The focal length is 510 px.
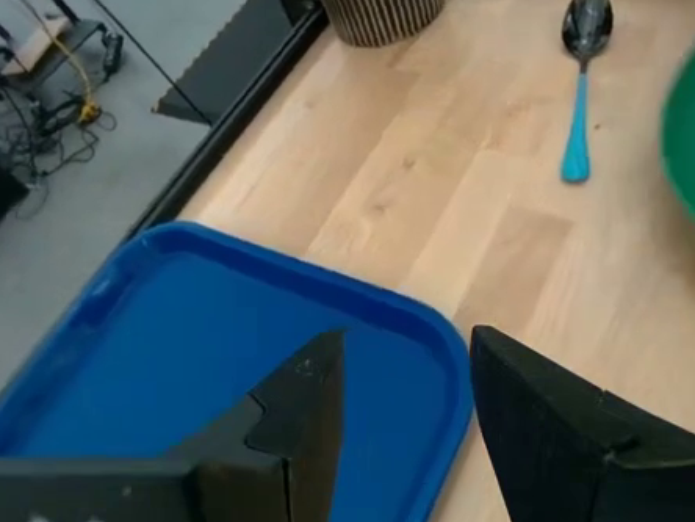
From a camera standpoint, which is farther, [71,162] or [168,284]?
[71,162]

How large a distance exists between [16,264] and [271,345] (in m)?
2.173

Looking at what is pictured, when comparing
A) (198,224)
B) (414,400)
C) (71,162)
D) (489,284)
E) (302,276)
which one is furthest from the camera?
(71,162)

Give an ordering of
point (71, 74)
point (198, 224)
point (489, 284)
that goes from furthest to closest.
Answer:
1. point (71, 74)
2. point (198, 224)
3. point (489, 284)

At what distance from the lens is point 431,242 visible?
1.314ft

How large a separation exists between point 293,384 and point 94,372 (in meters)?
0.431

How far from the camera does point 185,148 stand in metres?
2.147

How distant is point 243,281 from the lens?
0.443m

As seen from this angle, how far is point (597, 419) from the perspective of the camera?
0.208ft

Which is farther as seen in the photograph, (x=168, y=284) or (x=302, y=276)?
(x=168, y=284)

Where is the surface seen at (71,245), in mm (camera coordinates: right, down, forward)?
(-1111, -62, 2062)

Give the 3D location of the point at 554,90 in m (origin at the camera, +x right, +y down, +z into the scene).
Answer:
(0.183, -0.150, 0.442)

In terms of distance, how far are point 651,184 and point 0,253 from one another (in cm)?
251.9

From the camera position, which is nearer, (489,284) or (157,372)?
(489,284)

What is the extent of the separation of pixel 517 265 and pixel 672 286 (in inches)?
3.88

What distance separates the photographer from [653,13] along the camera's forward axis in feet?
1.480

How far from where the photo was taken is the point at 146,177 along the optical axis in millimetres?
2134

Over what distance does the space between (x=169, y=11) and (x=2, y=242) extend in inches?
62.12

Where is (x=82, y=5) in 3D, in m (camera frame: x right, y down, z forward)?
(-1.581, -1.520, 3.063)

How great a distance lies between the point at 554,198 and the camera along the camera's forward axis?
38.3 cm

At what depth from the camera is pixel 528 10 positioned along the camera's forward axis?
0.510 metres

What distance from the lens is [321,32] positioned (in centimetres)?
60.8

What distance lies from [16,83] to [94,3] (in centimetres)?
80.7
